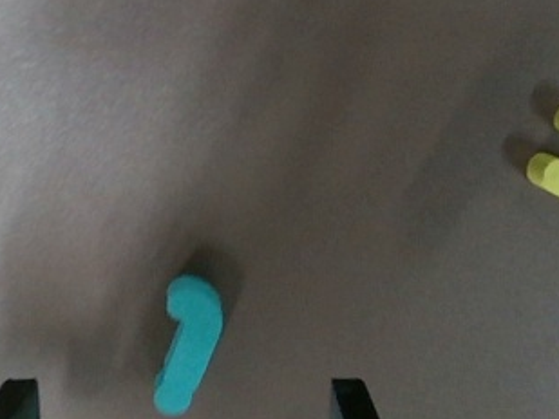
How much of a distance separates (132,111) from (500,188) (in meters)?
0.095

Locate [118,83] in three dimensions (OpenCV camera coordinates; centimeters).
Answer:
(-3.8, -3.0, 16.3)

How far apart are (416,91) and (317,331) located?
2.61 inches

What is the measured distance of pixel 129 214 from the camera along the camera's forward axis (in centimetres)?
17.1

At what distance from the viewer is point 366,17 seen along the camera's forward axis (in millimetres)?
168

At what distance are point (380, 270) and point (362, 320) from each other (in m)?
0.014

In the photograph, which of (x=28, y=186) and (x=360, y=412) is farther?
(x=28, y=186)

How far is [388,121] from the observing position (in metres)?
0.175

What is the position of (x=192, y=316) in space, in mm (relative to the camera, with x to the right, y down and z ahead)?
(-21, 26, 171)

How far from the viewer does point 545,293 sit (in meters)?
0.193

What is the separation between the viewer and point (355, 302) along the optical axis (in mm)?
185

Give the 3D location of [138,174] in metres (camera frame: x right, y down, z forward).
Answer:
(-0.034, -0.009, 0.169)

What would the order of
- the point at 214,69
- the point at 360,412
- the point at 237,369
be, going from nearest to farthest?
the point at 360,412
the point at 214,69
the point at 237,369

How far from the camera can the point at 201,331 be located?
172mm

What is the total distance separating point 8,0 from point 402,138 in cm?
10.0

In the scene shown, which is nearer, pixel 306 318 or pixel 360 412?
pixel 360 412

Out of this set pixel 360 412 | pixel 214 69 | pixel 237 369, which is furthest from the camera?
pixel 237 369

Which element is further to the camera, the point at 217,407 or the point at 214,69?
the point at 217,407

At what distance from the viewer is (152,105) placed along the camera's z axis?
0.542ft

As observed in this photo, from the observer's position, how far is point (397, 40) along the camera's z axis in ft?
0.559

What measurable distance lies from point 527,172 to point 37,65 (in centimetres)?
12.5

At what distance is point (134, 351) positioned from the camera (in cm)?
18.0

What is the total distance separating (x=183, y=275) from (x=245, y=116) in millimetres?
43
